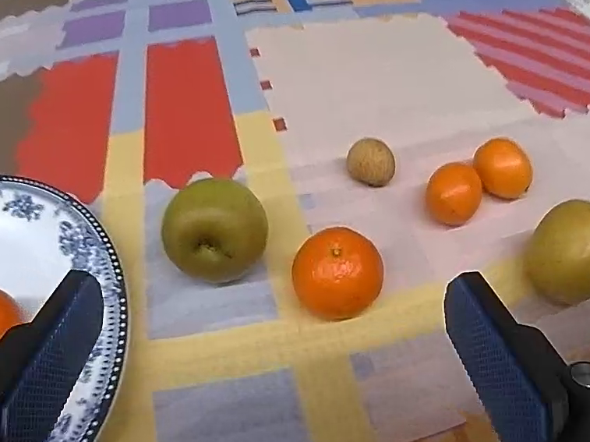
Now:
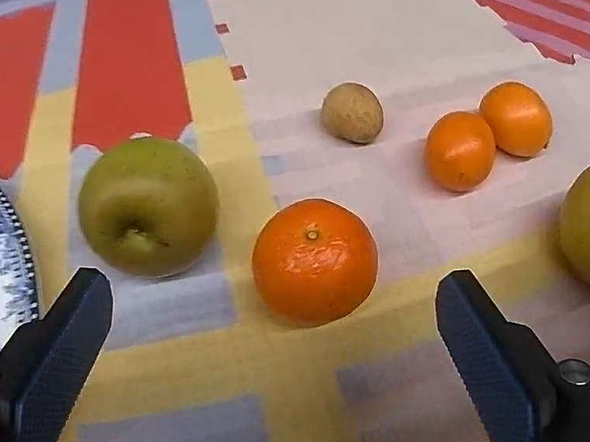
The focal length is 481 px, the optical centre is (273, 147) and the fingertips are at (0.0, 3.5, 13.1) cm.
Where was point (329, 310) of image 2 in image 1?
[347, 308]
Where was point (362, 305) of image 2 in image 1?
[371, 305]
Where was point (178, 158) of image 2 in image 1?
[240, 193]
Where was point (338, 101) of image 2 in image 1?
[360, 153]
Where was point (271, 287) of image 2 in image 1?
[305, 290]
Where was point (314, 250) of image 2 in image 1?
[337, 262]
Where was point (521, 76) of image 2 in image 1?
[513, 130]
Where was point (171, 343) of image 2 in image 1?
[229, 331]
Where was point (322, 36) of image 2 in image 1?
[348, 94]
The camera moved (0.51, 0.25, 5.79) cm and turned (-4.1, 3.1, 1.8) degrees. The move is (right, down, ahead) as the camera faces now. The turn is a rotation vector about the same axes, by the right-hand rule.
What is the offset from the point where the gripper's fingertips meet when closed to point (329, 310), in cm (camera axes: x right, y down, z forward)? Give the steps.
In image 1: (347, 308)
Lens distortion: small
Corrected for the turn = (347, 308) rotated by (4.1, -3.1, -1.8) degrees = (324, 268)
Shift in y = 268 - 310 = -42 px
Pixels from centre = 268 - 147 = 121 px
Depth = (focal length * move down - pixels from centre * move ahead) / shift = (481 * 0.25 - 121 * 5.79) / (-42) = (120.25 - 700.59) / (-42) = -580.34 / (-42) = 13.8 cm
Right of the camera ≈ 1.7 cm
Down from the camera ≈ 4.9 cm
From the fingertips = (right, down, depth) - fingertips = (1.7, 4.9, 13.8) - (0.0, 3.5, 13.1) = (1.7, 1.4, 0.7) cm
Would the fingertips close on that exact spot? maybe
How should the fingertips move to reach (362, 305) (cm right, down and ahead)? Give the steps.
In image 1: (371, 305)
Lens distortion: too large to triangulate
Depth ≈ 15.9 cm
Right of the camera ≈ 3.1 cm
Down from the camera ≈ 5.5 cm
From the fingertips = (right, down, depth) - fingertips = (3.1, 5.5, 15.9) - (0.0, 3.5, 13.1) = (3.1, 2.0, 2.8) cm
Would the fingertips close on that exact spot? no
